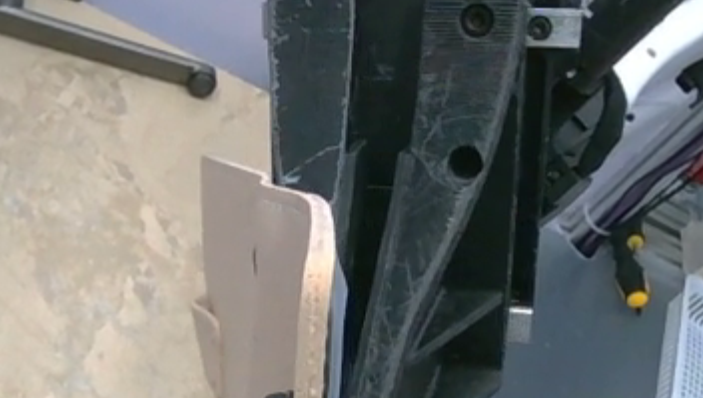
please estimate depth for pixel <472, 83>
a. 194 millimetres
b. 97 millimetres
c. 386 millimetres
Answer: a.
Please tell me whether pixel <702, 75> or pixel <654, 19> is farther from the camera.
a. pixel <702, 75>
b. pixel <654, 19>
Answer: a.
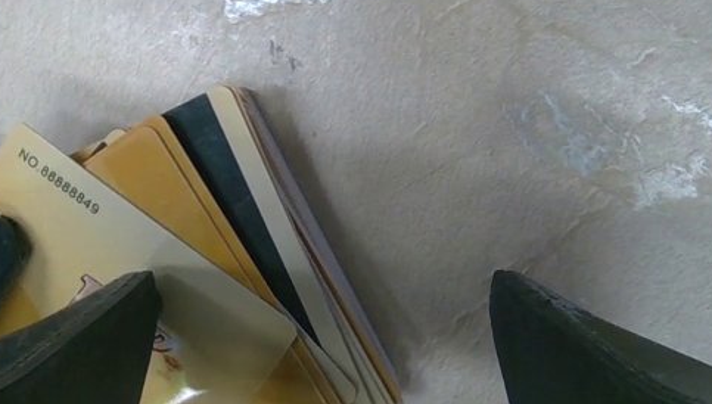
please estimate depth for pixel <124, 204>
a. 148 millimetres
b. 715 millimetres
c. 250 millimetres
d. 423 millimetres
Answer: a.
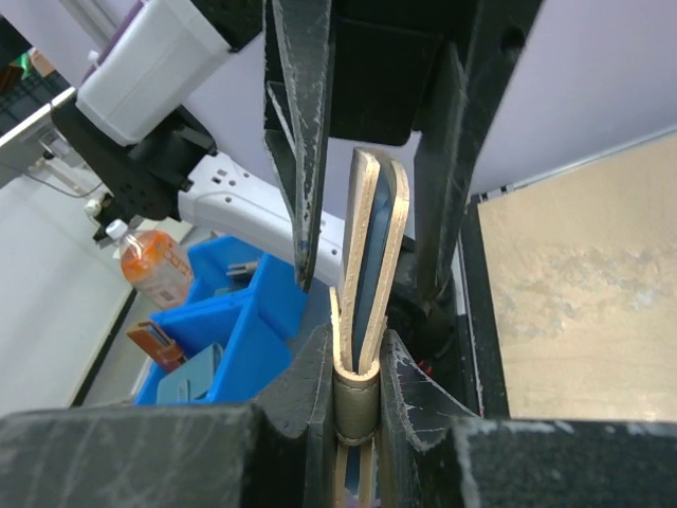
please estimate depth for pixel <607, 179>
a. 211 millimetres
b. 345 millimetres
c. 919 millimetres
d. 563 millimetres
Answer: d.
